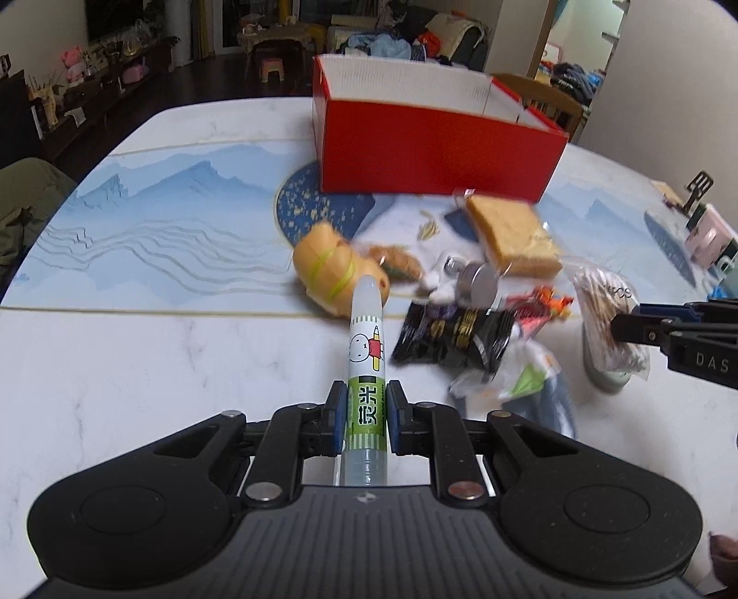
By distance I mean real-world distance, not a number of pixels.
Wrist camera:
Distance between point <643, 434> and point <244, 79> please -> About 365 centimeters apart.
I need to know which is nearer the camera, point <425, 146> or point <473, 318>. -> point <473, 318>
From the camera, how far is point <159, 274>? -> Approximately 26 centimeters.
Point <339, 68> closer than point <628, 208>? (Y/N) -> Y.
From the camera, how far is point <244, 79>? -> Point <244, 79> sits about 267 centimeters away.
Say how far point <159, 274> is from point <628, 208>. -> It's about 71 centimeters.
